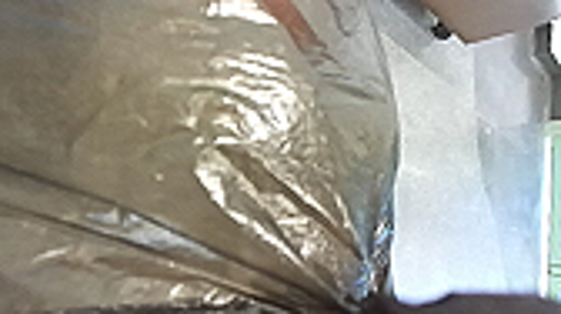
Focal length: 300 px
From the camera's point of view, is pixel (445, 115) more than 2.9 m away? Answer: No.
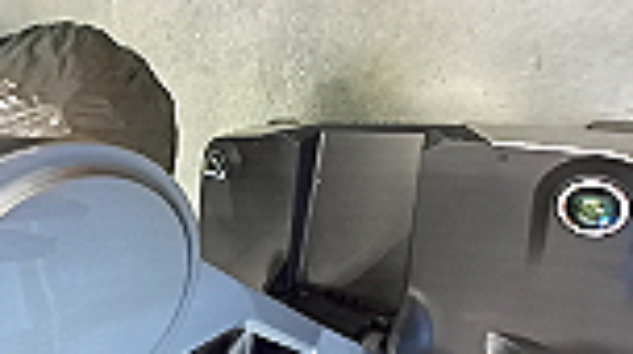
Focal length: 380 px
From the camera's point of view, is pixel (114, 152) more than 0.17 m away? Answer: Yes.
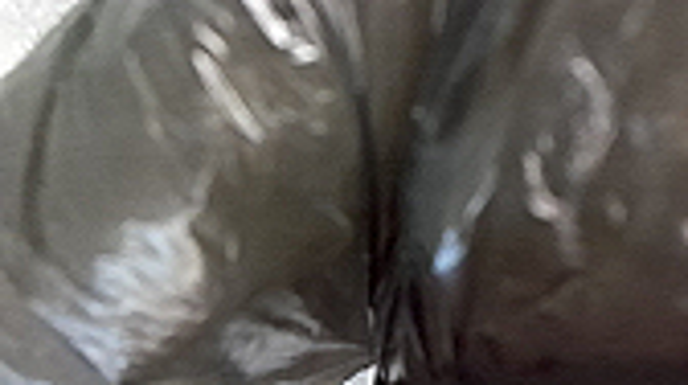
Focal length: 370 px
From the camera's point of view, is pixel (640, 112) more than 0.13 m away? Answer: No.
